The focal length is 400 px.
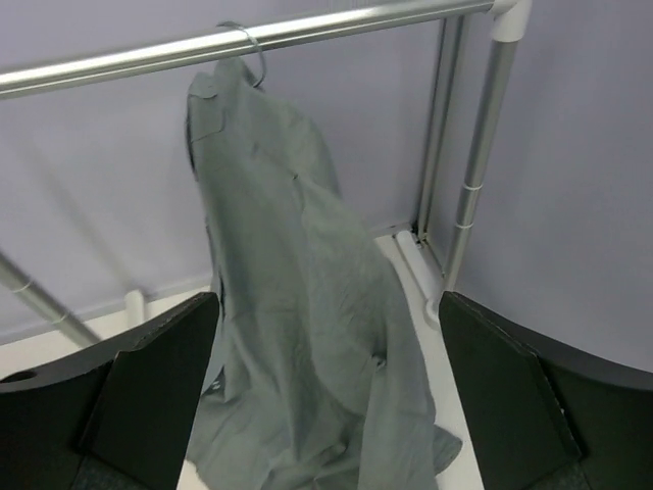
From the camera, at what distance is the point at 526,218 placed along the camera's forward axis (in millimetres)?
506

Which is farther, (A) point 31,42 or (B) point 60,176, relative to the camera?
(B) point 60,176

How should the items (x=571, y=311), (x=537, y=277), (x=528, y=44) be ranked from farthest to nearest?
(x=537, y=277) → (x=571, y=311) → (x=528, y=44)

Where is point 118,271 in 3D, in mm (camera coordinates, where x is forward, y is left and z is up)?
(712, 380, -39)

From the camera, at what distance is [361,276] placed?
0.846 ft

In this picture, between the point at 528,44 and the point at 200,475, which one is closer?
the point at 528,44

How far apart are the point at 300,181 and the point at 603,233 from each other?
314mm

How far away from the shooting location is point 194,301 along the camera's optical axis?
0.439 feet

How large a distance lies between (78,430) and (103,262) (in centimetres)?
70.8

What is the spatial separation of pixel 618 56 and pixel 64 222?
70.3 cm

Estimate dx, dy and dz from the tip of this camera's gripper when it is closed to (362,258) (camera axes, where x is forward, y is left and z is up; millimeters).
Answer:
(106, -22, 13)

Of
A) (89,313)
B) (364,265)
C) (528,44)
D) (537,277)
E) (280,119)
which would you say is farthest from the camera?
(89,313)

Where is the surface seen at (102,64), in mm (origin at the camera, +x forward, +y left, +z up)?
(262, 151, 122)

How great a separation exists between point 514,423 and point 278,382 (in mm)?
494

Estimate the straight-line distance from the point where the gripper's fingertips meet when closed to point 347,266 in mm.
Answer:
111

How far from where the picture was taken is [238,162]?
420mm

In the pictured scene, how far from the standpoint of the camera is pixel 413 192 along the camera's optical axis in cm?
77.9

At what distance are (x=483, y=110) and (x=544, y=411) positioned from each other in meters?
0.344

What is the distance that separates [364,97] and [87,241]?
1.617 feet

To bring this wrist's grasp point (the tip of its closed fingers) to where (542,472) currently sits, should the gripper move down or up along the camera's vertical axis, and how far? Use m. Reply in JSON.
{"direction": "down", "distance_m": 0.026}

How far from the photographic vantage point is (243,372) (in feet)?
1.932

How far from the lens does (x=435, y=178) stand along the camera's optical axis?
730 mm

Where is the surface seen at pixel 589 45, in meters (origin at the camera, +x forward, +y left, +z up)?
(0.346, -0.227, 0.179)

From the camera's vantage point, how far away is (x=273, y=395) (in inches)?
22.06

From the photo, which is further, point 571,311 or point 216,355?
point 216,355

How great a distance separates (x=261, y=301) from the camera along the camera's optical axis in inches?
21.19

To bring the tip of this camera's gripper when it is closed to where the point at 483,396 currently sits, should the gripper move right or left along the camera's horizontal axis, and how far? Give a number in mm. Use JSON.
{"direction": "right", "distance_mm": 44}
